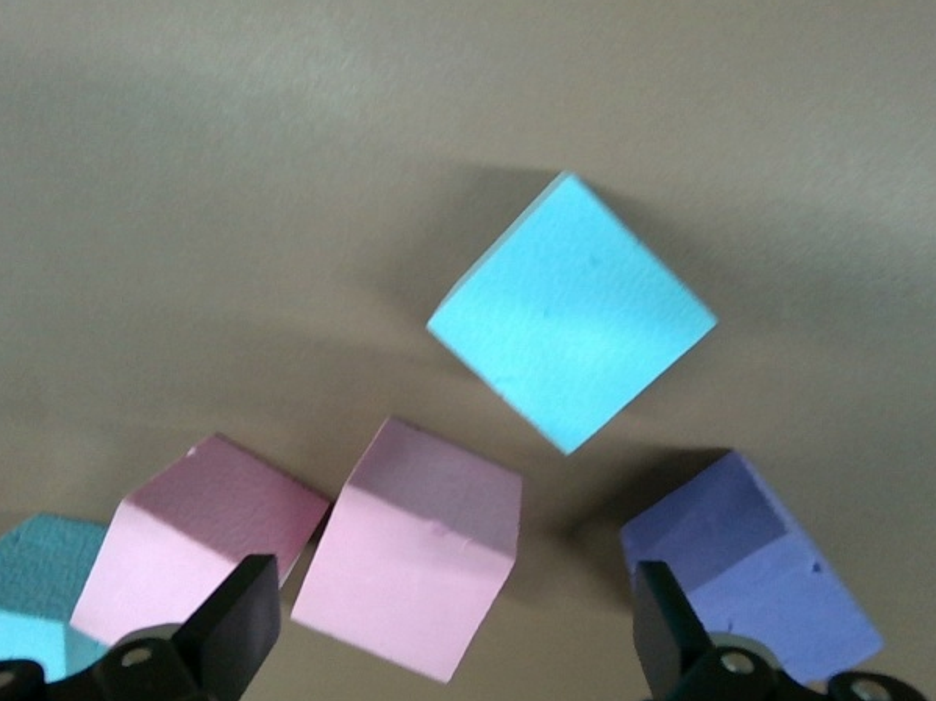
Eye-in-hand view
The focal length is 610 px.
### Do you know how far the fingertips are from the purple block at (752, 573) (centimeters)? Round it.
approx. 10 centimeters

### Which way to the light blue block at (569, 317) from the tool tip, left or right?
right

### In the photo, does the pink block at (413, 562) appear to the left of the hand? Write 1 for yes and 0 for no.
1

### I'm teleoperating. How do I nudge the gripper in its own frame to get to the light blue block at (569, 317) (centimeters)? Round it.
3 centimeters to the right, 7 centimeters up and 2 centimeters forward

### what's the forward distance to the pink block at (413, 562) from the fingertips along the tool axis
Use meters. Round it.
approx. 0.04 meters

